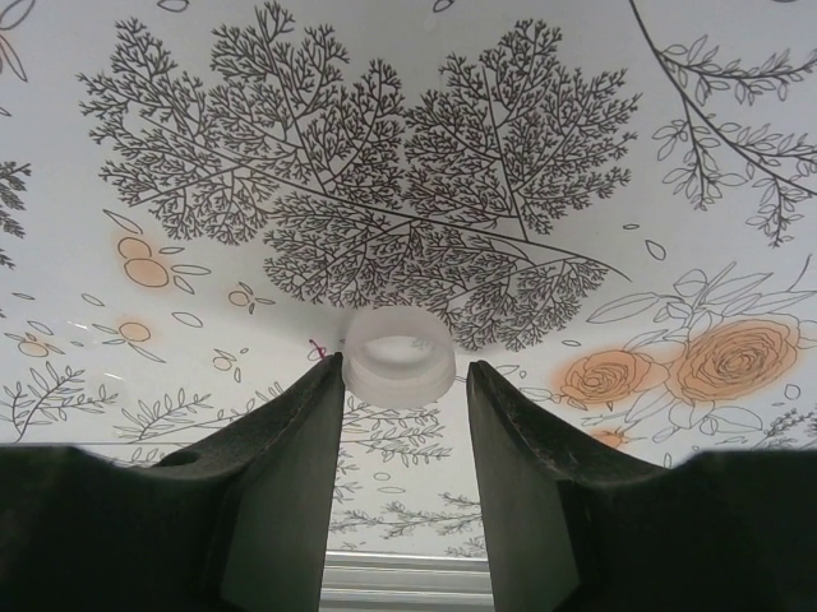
[request] Please tell me the depth of the small white bottle cap as seen from the camera. I need it in cm. Number only.
[reply] 14.5
[request] Width of the small white bottle cap please. I need it in cm. Number only.
[reply] 3.3
